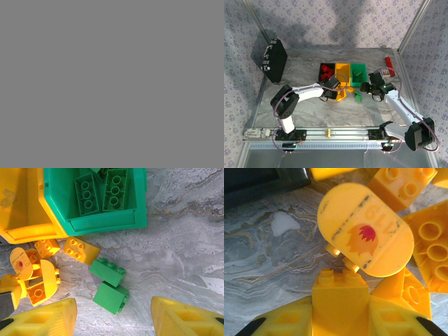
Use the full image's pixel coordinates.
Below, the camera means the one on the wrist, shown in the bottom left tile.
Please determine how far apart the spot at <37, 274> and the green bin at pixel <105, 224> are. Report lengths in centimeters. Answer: Approx. 16.1 centimeters
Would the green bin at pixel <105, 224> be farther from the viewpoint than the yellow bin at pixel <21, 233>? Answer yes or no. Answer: No
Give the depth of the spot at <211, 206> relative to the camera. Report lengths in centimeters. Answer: Approx. 18.6 centimeters
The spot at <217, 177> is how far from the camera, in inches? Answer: Approx. 7.3 inches
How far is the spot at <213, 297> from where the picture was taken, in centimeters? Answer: Approx. 18.2 centimeters
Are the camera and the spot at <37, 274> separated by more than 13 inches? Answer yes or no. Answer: No
